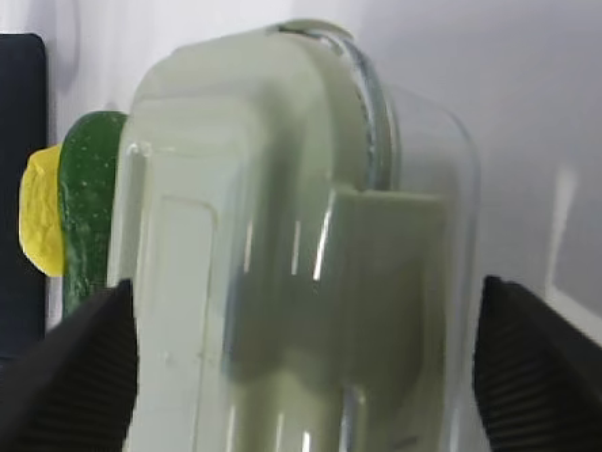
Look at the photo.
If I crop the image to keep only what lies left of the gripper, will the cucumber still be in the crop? yes
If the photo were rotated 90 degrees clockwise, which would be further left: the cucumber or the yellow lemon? the yellow lemon
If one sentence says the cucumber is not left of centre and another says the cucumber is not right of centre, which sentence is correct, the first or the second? the second
